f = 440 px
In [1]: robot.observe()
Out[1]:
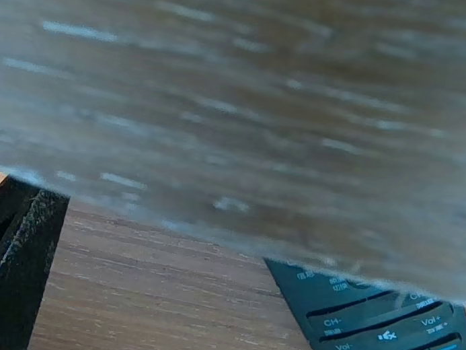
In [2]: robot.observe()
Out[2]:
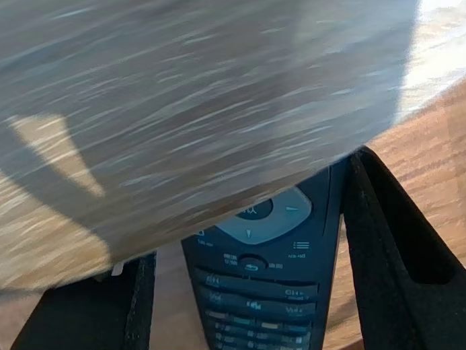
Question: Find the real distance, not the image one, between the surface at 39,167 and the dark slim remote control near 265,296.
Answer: approx. 8.1 cm

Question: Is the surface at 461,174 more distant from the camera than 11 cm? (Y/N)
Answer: Y

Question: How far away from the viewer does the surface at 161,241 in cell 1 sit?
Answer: approx. 14.8 cm

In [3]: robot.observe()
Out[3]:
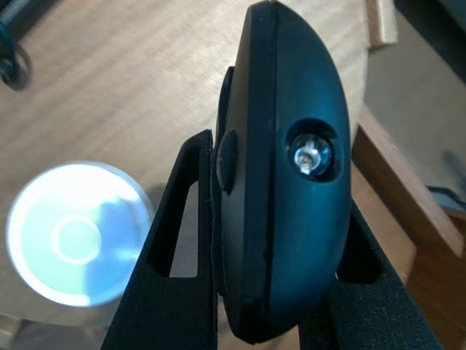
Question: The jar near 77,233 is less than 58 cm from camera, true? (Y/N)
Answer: Y

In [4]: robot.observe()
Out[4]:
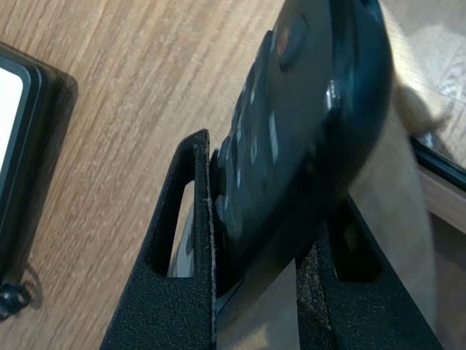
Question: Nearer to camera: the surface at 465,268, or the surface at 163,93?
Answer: the surface at 163,93

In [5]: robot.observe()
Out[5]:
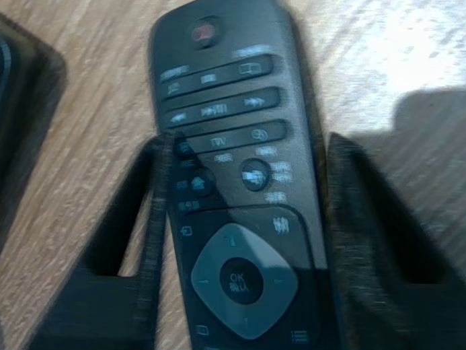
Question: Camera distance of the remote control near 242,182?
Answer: approx. 11.2 cm

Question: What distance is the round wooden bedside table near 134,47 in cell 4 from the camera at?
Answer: approx. 23.3 cm

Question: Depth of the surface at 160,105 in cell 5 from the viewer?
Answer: approx. 12.7 cm

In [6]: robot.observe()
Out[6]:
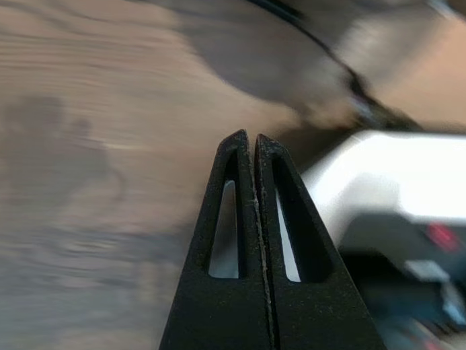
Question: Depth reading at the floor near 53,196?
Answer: approx. 75.8 cm

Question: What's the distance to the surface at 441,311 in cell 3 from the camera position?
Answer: approx. 37.0 cm

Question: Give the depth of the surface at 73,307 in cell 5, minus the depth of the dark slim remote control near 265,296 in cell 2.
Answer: -6.4 cm

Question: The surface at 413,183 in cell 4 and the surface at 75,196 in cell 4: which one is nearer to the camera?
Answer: the surface at 413,183 in cell 4

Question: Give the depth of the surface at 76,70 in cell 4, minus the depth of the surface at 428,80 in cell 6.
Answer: -53.5 cm

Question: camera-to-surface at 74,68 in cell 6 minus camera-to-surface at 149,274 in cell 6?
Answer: approx. -13.1 cm

